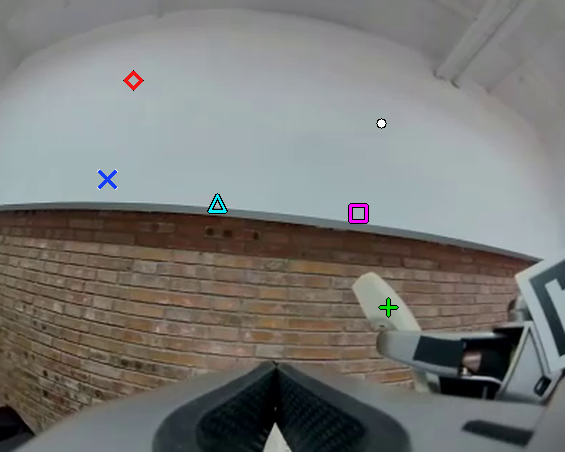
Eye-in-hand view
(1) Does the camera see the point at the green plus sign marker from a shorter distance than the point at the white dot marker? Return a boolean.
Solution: True
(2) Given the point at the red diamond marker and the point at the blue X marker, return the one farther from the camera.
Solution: The point at the red diamond marker
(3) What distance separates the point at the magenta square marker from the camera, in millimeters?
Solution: 823 millimetres
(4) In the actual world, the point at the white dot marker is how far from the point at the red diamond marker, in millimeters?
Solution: 1348 millimetres
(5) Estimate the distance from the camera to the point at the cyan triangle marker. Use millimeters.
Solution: 765 millimetres
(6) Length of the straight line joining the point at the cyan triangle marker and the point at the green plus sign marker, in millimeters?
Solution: 692 millimetres
